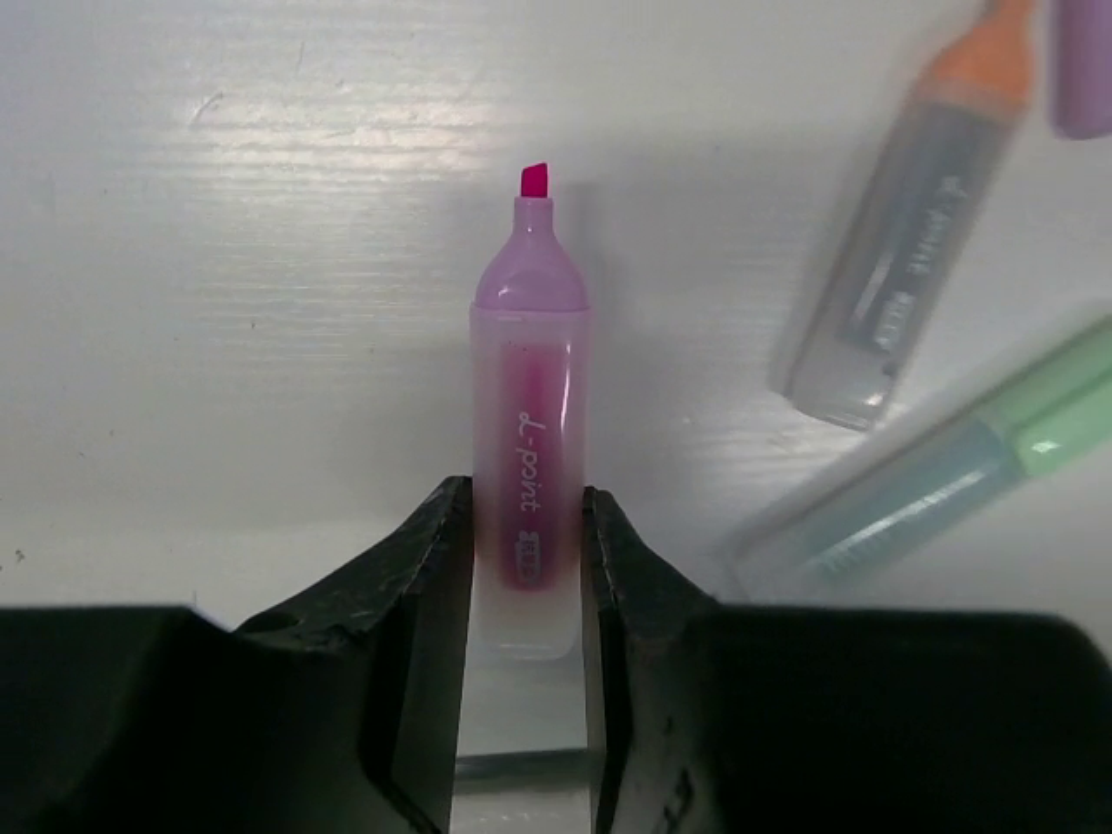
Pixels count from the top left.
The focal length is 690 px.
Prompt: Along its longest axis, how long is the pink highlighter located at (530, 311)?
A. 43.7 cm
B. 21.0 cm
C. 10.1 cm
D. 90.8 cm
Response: C

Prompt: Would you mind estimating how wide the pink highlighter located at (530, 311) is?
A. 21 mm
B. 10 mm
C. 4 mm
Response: A

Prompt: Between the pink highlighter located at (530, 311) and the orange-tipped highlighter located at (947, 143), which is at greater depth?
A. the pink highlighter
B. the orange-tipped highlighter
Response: B

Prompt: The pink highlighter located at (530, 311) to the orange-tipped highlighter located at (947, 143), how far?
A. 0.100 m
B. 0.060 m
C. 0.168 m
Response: A

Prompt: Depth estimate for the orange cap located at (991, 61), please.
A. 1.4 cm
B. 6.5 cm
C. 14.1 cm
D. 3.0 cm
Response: C

